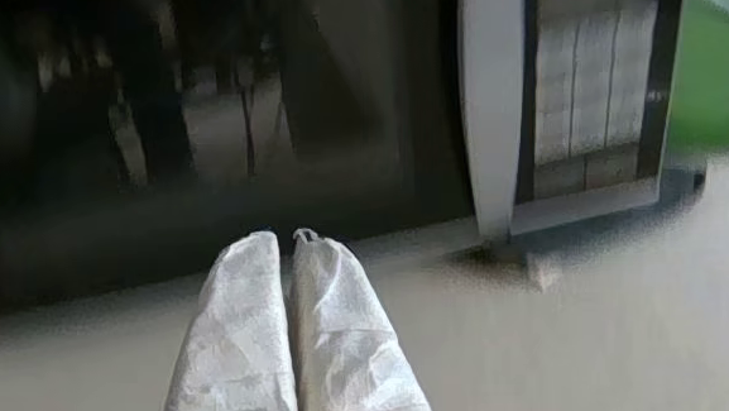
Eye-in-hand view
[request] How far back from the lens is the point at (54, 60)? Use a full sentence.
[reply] The depth of the point at (54, 60) is 17.9 in.
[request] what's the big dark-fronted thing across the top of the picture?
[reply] it's a microwave with a dark, shiny door.
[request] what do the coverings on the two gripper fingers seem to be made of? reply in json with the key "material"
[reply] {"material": "wrinkled whitish fabric or tape"}
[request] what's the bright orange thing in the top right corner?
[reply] it's green, not orange
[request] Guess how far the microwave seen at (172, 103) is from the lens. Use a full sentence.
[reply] The camera sees the microwave seen at (172, 103) at a depth of 19.2 in.
